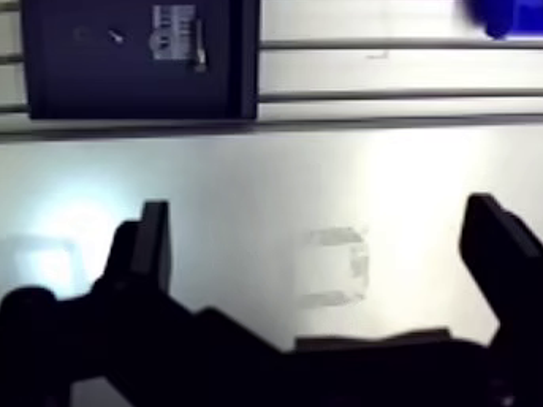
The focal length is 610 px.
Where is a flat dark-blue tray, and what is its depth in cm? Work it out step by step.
Position in the image: (76, 84)
Edges: (22, 49), (258, 49)
Size in pixels = 258 - 22 = 236 px
Real size ≈ 21.0 cm
Distance from the camera = focal length * real size / size in pixels = 610 * 21.0 / 236 = 54.3 cm
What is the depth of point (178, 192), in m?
0.59
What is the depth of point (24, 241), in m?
0.61
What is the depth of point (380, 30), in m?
0.54
